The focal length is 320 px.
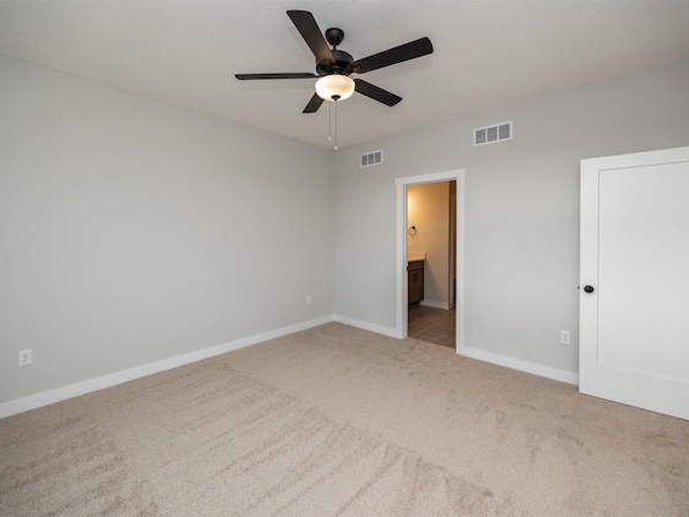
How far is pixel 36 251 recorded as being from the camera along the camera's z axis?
104 inches

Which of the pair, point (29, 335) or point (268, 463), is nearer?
point (268, 463)

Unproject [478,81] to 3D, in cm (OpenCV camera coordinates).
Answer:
(120, -158, 280)

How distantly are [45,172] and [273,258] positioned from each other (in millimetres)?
2351

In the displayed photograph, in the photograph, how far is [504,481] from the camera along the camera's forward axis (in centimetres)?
178

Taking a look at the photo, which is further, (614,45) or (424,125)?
(424,125)

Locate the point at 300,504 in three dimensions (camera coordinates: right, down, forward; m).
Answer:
(-0.22, 1.28, 1.66)

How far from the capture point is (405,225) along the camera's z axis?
427 centimetres

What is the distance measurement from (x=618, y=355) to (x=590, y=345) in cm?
20

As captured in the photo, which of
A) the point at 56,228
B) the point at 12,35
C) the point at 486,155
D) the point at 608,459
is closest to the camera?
the point at 608,459

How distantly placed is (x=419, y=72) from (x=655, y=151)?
76.3 inches

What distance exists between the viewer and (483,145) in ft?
11.4

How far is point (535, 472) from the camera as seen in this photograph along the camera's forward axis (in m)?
1.83

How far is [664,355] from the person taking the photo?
7.98 feet

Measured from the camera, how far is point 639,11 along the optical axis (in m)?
1.92

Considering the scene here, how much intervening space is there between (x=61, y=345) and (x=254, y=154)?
2764 mm

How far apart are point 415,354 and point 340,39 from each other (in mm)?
3185

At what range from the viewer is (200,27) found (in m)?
2.15

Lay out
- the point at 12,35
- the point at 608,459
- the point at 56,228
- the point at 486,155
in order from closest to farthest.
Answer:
the point at 608,459 → the point at 12,35 → the point at 56,228 → the point at 486,155

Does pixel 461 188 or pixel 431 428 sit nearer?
pixel 431 428

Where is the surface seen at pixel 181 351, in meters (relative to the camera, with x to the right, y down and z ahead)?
(-1.77, 1.01, 3.51)

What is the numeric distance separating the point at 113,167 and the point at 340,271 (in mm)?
3116

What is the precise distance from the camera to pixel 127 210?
122 inches
